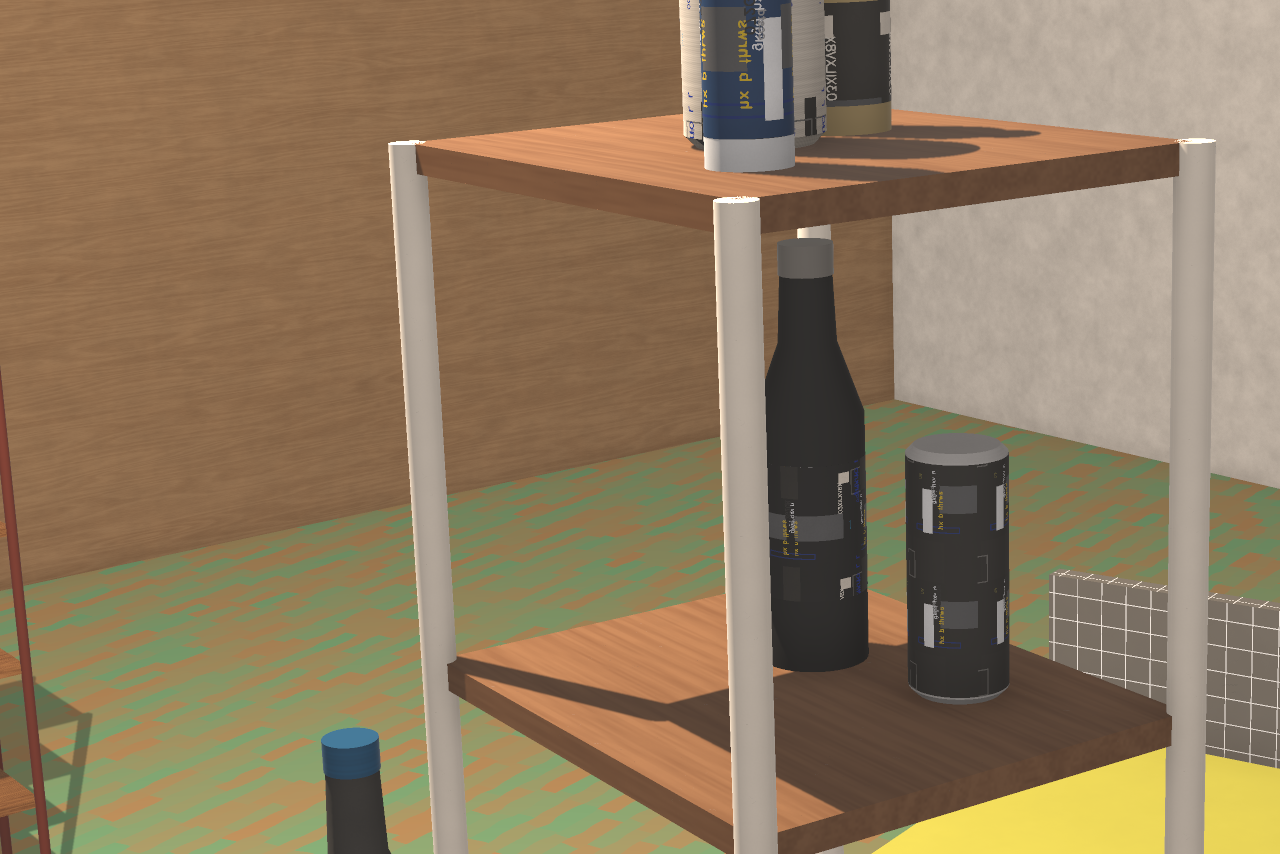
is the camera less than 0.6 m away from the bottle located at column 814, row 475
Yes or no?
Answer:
No.
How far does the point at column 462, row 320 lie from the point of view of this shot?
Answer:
Relative to the camera, the point at column 462, row 320 sits at a depth of 5.28 m.
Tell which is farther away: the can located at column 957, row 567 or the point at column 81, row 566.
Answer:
Ranking the can located at column 957, row 567 and the point at column 81, row 566 by depth, the farther comes out as the point at column 81, row 566.
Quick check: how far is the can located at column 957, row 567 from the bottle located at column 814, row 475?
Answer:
The segment joining the can located at column 957, row 567 and the bottle located at column 814, row 475 has a length of 0.10 m.
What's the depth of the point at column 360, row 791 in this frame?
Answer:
The z-distance from the camera to the point at column 360, row 791 is 1.22 m.
